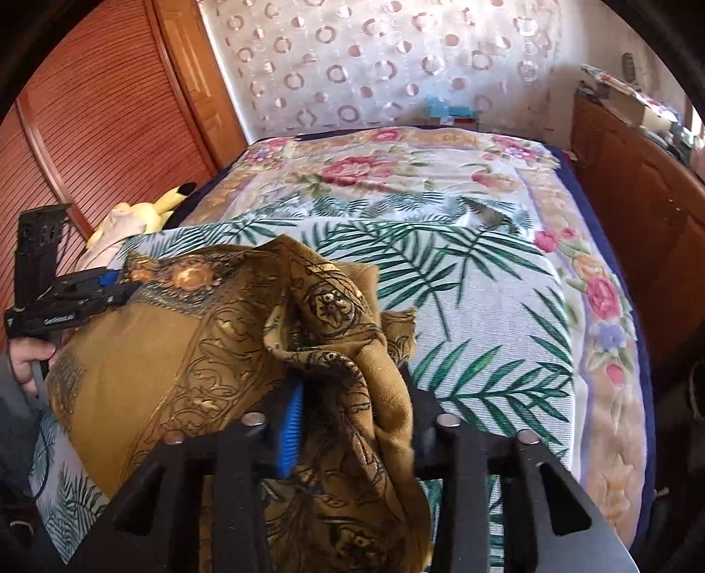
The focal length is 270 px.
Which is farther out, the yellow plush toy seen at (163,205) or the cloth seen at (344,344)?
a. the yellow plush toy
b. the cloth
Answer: a
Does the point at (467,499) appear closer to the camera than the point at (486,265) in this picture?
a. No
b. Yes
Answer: b
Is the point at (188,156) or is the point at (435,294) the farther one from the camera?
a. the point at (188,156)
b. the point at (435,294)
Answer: a
